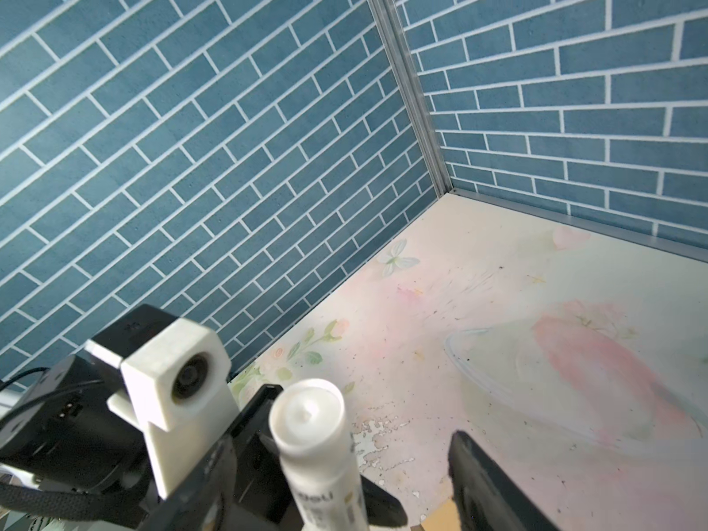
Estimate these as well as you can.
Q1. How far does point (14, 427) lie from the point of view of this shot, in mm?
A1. 145 millimeters

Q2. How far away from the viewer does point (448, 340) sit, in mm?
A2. 493 millimeters

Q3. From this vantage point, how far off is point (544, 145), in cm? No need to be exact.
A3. 53 centimeters

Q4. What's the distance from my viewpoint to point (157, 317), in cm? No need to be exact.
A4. 13 centimeters

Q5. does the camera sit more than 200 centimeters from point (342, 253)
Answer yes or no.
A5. No

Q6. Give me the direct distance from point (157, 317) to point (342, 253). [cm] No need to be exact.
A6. 66 centimeters

